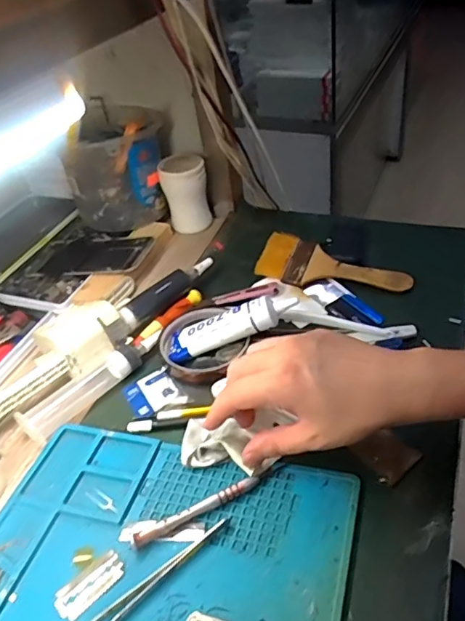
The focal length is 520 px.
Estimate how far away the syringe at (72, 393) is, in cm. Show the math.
Edge pixels: (23, 429), (142, 352)
Actual size parallel to the image plane ≈ 12.2 cm
Apparent size = √((142 - 23)² + (429 - 352)²) = 142 px
Distance = focal length · actual size / apparent size = 520 · 12.2 / 142 = 44.7 cm
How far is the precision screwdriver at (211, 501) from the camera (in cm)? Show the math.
Edge pixels: (131, 543), (270, 473)
Actual size parallel to the image plane ≈ 10.9 cm
Apparent size = √((270 - 131)² + (543 - 473)²) = 156 px
Distance = focal length · actual size / apparent size = 520 · 10.9 / 156 = 36.3 cm
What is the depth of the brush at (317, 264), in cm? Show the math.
Edge pixels: (262, 250), (410, 290)
Actual size parallel to the image plane ≈ 16.4 cm
Apparent size = √((410 - 262)² + (290 - 250)²) = 153 px
Distance = focal length · actual size / apparent size = 520 · 16.4 / 153 = 55.7 cm
